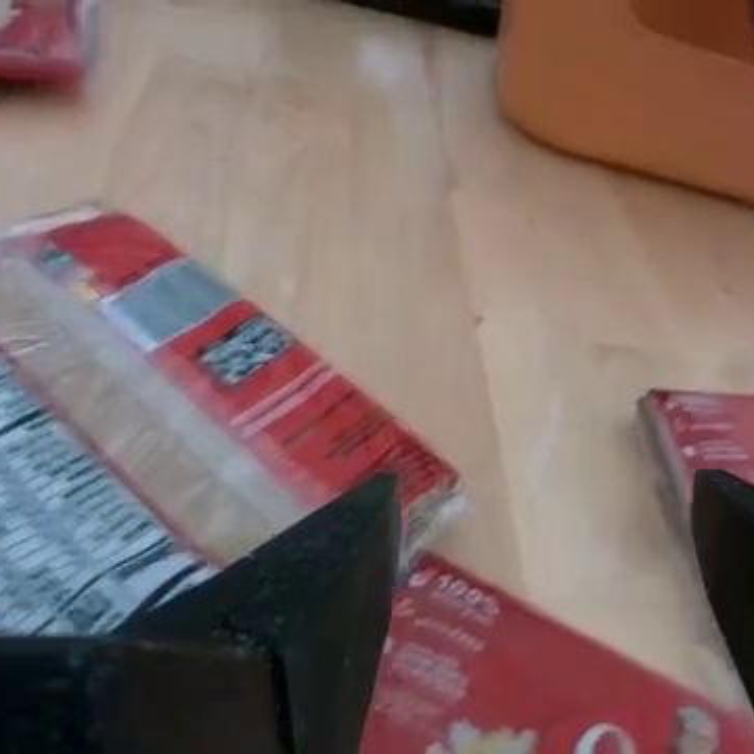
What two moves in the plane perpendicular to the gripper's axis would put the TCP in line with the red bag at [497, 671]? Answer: It's 0.3 inches left and 2.3 inches down.
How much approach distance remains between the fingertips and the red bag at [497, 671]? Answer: Something like 0.9 inches.
